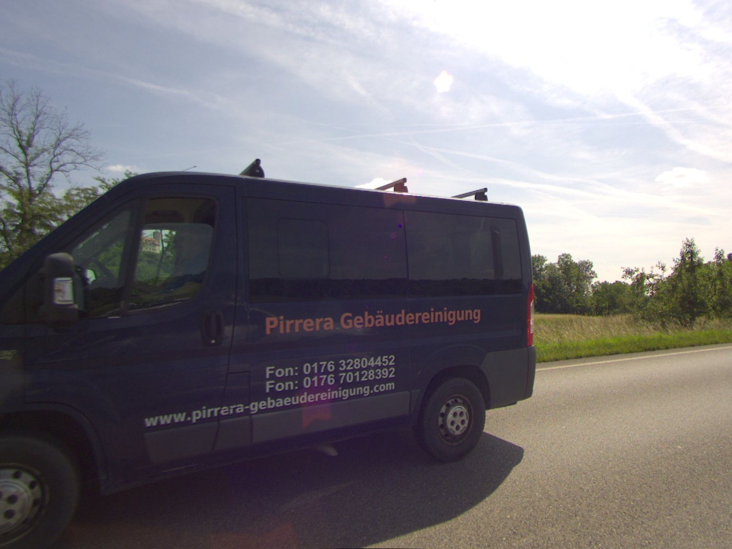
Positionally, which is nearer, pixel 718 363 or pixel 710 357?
pixel 718 363

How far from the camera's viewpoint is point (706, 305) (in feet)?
76.8

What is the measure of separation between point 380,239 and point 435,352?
98 cm

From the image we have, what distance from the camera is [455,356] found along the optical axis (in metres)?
3.72

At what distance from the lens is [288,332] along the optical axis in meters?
3.06

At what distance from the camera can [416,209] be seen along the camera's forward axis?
367cm

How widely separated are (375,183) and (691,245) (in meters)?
25.6

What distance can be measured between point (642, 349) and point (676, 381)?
3631 millimetres

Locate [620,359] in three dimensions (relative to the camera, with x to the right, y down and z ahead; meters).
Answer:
(4.99, 1.61, 8.69)

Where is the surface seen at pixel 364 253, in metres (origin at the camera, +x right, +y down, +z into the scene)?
(-0.01, -0.15, 3.38)

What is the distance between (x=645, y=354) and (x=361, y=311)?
8.52 metres

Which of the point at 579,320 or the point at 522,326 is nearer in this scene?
the point at 522,326

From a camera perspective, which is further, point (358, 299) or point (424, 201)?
point (424, 201)

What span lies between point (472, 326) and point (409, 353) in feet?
2.36

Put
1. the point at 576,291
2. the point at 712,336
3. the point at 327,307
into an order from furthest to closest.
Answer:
the point at 712,336 > the point at 576,291 > the point at 327,307

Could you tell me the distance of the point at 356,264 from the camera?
3.66 metres

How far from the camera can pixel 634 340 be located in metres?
10.8

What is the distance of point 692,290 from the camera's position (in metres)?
23.0

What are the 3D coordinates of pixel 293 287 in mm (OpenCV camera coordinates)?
(-495, 83, 3095)

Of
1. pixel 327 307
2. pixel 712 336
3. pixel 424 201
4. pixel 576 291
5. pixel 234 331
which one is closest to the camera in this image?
pixel 234 331

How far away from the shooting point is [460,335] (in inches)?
148

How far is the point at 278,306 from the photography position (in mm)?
2865

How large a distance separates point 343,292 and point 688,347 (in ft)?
35.1
